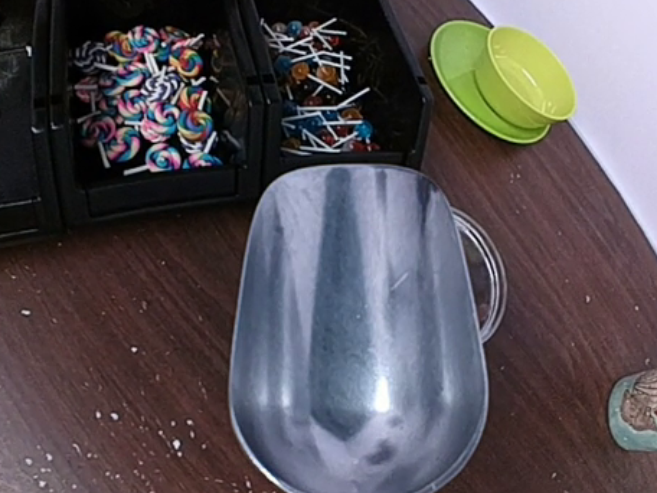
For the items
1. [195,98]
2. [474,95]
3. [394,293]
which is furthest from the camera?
[474,95]

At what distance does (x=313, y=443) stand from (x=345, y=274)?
1.78 inches

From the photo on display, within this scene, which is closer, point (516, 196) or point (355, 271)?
point (355, 271)

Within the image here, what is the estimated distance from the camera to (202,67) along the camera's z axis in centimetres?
33.4

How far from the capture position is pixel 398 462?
0.100 m

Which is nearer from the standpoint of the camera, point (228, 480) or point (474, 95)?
point (228, 480)

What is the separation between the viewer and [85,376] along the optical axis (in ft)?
0.845

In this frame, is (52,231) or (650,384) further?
(650,384)

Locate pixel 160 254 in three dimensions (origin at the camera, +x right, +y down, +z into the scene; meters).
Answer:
(-0.107, 0.004, 0.300)

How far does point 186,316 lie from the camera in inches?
11.50

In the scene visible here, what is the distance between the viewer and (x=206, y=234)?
31.5 centimetres

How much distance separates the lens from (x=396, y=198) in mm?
139

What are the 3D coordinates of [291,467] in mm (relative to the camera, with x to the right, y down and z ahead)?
(-8, 47, 98)

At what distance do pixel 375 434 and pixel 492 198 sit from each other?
35.0 centimetres

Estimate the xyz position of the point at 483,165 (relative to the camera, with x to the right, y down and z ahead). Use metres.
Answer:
(0.141, -0.075, 0.428)

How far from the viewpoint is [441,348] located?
0.115 metres

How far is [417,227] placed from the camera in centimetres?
13.4

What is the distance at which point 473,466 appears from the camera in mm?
324

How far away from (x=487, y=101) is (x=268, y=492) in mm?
387

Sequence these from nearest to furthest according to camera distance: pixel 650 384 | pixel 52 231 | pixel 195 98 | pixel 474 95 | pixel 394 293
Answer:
pixel 394 293 → pixel 52 231 → pixel 195 98 → pixel 650 384 → pixel 474 95

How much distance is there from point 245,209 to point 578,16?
0.417 metres

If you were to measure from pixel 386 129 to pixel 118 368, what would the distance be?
25.2cm

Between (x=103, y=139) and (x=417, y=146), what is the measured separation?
215 mm
